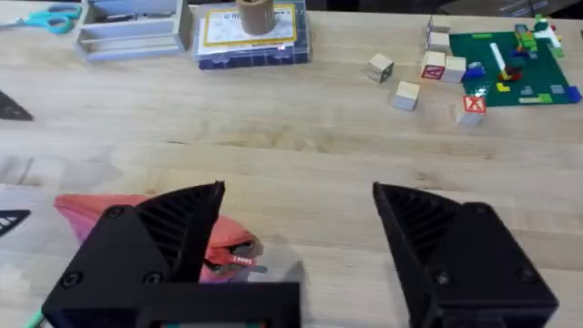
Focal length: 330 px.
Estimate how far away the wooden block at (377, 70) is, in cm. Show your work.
Physical size: about 4.0 cm
Opposite edges: (373, 79), (386, 57)
Size in pixels = sqrt((386 - 373)^2 + (79 - 57)^2) = 26 px
Depth = focal length * physical size / size in pixels = 330 * 4.0 / 26 = 50.8 cm
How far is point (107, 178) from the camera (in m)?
0.488
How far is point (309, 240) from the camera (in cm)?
43.0
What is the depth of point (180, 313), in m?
0.093
